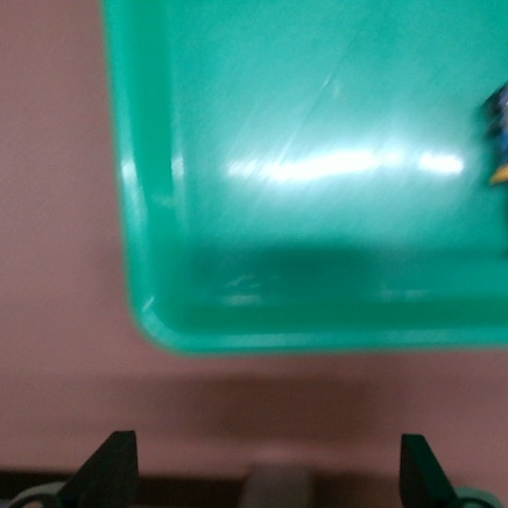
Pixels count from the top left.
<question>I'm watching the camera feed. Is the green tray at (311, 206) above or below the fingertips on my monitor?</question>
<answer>Above.</answer>
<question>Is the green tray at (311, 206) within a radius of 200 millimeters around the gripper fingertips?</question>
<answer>Yes.</answer>
